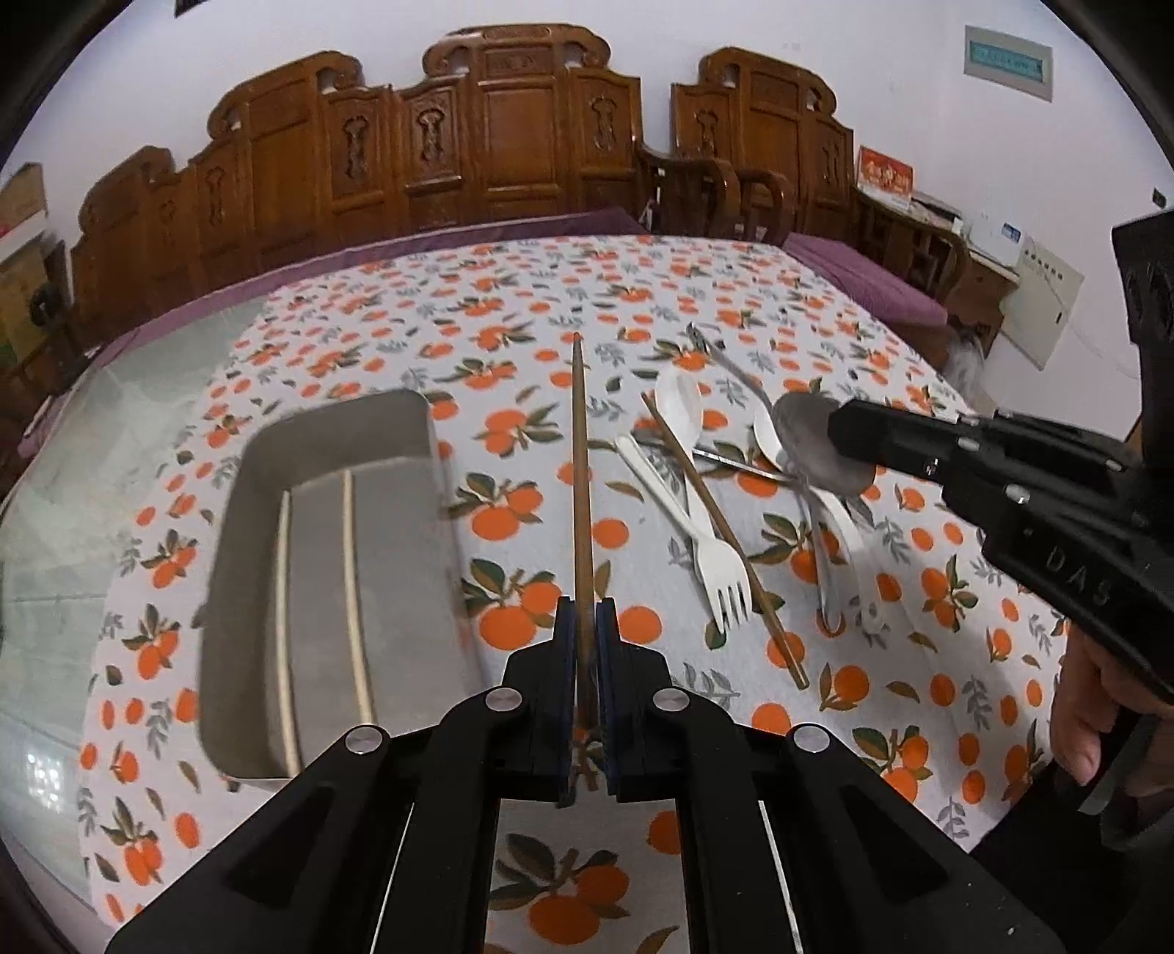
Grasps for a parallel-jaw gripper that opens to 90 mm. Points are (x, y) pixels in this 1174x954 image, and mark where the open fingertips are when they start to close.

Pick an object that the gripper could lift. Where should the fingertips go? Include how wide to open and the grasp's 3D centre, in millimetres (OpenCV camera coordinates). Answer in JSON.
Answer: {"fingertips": [[424, 649], [512, 641]], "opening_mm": 43, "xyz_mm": [-55, 69, 199]}

